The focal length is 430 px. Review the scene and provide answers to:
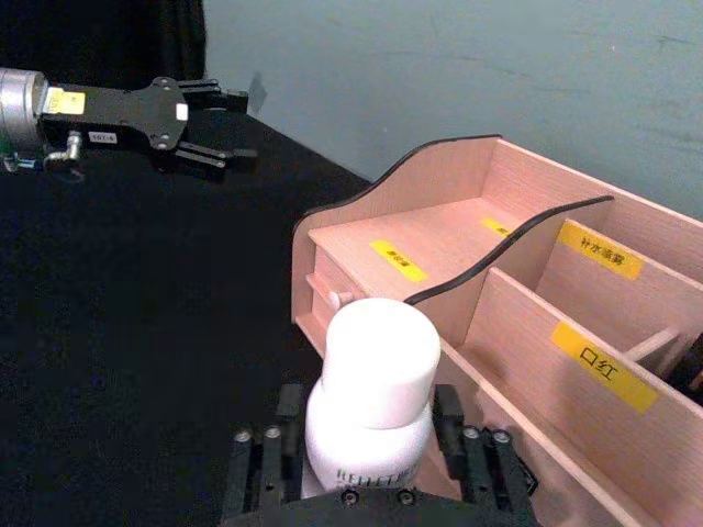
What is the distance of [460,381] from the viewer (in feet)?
0.659

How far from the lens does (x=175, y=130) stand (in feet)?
1.057

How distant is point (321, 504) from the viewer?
0.333 ft

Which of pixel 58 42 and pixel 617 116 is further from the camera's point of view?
pixel 58 42

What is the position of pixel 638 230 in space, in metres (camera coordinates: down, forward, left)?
(-0.022, 0.276, -0.187)

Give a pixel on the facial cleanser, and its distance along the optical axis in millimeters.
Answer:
(374, 374), 121 millimeters

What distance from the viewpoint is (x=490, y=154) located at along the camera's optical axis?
0.362 meters

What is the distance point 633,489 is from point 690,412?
0.175 feet

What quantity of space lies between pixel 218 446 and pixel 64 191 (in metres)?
0.404

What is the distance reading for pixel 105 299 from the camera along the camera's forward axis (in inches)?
13.81

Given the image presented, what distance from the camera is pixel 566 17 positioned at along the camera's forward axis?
1.169ft

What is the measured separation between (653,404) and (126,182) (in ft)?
1.843

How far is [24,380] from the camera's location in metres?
0.280

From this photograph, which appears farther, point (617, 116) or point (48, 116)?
point (617, 116)

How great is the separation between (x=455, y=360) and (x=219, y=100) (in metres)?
0.302

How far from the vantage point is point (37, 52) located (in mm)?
752

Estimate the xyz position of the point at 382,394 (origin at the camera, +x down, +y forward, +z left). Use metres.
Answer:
(0.037, 0.123, -0.010)

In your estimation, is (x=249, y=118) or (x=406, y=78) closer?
(x=406, y=78)
